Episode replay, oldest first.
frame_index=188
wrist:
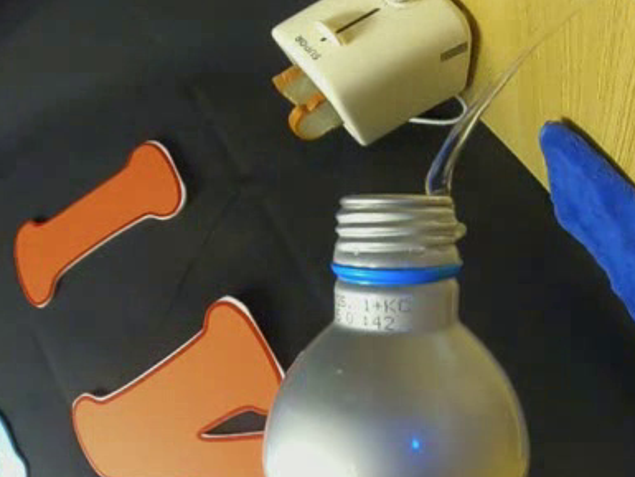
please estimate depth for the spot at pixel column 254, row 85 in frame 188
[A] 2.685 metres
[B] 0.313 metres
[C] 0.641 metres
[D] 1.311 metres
C

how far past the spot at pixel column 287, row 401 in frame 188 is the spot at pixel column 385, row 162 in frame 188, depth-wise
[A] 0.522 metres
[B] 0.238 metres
A

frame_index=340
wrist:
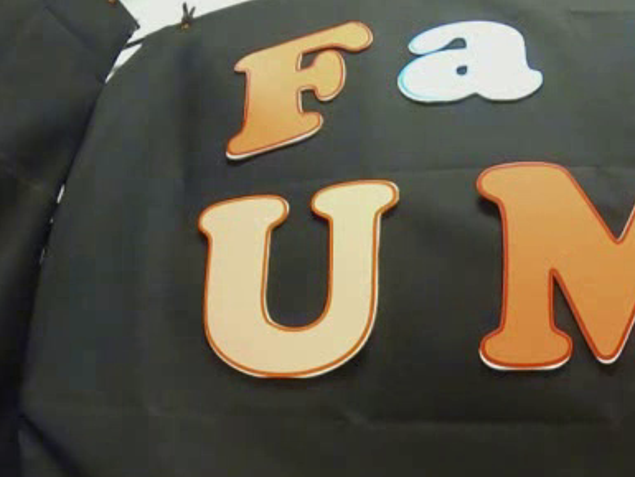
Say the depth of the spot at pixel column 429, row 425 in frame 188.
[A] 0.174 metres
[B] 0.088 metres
B

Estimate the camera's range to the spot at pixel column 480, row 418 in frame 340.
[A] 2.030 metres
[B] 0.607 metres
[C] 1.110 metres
B

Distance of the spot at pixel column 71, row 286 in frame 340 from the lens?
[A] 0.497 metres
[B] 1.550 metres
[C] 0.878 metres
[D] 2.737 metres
C

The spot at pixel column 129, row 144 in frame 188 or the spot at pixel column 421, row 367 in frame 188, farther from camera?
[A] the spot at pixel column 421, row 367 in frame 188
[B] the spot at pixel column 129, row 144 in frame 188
B

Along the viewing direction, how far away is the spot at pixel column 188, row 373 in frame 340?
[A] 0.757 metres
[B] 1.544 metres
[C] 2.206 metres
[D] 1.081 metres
A

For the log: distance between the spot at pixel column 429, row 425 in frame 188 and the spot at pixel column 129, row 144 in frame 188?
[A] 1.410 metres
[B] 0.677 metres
B

